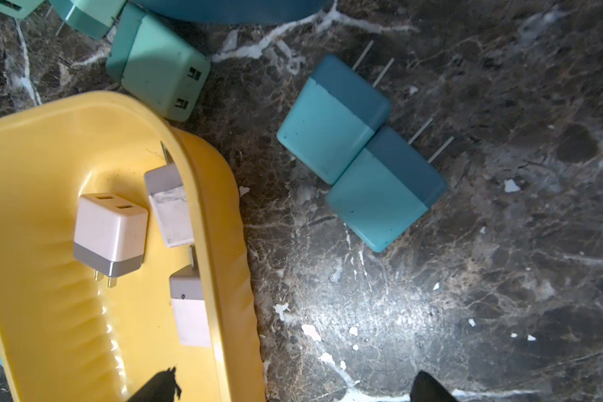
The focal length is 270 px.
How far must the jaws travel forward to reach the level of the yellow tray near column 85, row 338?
Approximately 3.8 in.
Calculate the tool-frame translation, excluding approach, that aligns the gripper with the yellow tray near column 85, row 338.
Go 6.6 in left and 3.4 in down.
